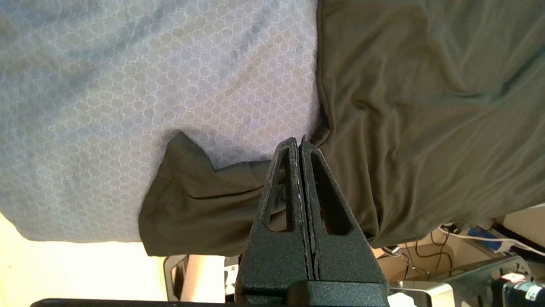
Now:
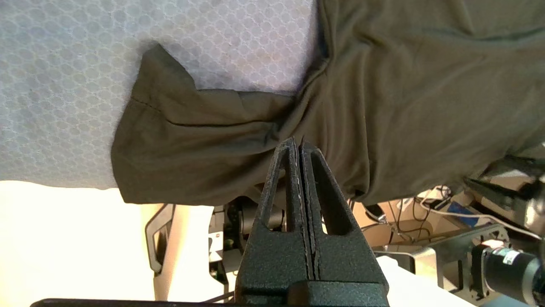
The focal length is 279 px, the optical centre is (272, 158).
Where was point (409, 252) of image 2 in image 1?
[425, 289]
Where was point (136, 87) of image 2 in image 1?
[161, 167]
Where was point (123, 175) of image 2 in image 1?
[148, 236]
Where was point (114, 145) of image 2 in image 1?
[142, 212]
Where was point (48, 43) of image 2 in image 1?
[90, 139]
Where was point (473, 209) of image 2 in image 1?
[496, 231]
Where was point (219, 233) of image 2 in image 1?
[235, 266]
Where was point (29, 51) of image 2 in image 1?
[75, 146]
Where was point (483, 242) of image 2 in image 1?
[503, 276]
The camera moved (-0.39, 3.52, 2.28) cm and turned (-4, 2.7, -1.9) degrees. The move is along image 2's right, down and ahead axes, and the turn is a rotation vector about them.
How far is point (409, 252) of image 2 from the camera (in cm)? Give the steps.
Same point in image 1: (425, 289)
Lens distortion: small
With the camera's turn undone = (425, 289) rotated by (4, -2.7, 1.9) degrees = (400, 268)
Parallax in y = 268 − 252 = 16 px
Pixels from centre = 268 − 158 = 110 px
Depth = (focal length × move down − pixels from centre × move ahead) / parallax = (279 × 3.52 − 110 × 2.28) / 16 = (982.08 − 250.8) / 16 = 731.28 / 16 = 45.7 cm
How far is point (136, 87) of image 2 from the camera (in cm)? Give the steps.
Same point in image 1: (161, 167)
Lens distortion: small
With the camera's turn undone = (161, 167) rotated by (4, -2.7, 1.9) degrees = (145, 144)
Parallax in y = 144 − 87 = 57 px
Pixels from centre = 144 − 158 = -14 px
Depth = (focal length × move down − pixels from centre × move ahead) / parallax = (279 × 3.52 − (-14) × 2.28) / 57 = (982.08 − (-31.92)) / 57 = 1014 / 57 = 17.8 cm
